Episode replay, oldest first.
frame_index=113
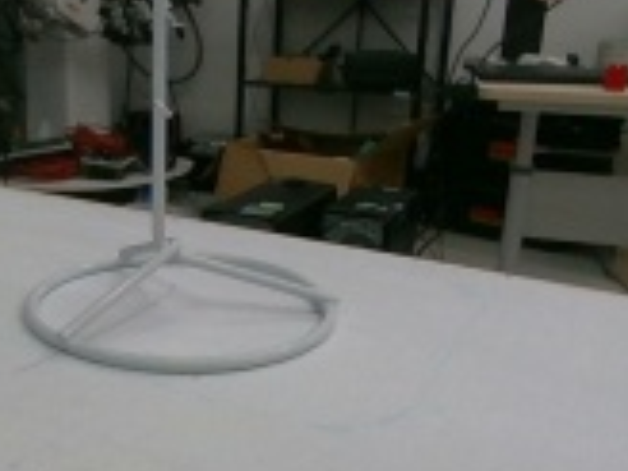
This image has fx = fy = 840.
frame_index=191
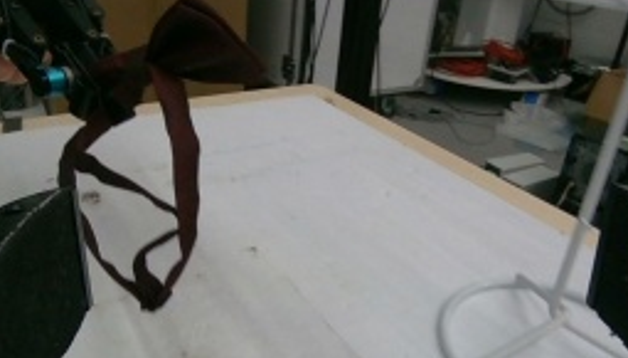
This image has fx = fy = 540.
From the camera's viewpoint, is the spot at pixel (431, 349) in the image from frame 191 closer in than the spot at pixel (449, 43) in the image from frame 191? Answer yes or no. yes
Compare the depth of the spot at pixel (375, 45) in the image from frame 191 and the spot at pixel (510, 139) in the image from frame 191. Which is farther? the spot at pixel (510, 139) in the image from frame 191
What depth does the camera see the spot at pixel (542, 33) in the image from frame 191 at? 11.4 ft
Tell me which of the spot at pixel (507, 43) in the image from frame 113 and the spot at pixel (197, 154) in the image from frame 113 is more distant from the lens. the spot at pixel (197, 154) in the image from frame 113
